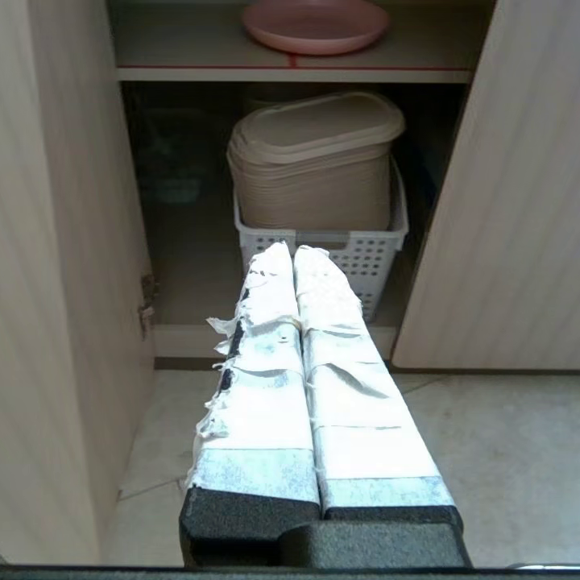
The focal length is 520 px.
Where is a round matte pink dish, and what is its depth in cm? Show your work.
Pixel: (313, 33)
Edges: (246, 27), (386, 27)
Apparent size = 386 - 246 = 140 px
True size ≈ 18.2 cm
Distance from the camera = focal length * true size / apparent size = 520 * 18.2 / 140 = 67.6 cm
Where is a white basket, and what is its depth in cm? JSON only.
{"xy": [363, 250], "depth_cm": 78.0}
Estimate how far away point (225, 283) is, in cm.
96.5
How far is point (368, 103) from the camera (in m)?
0.744
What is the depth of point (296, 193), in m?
0.734
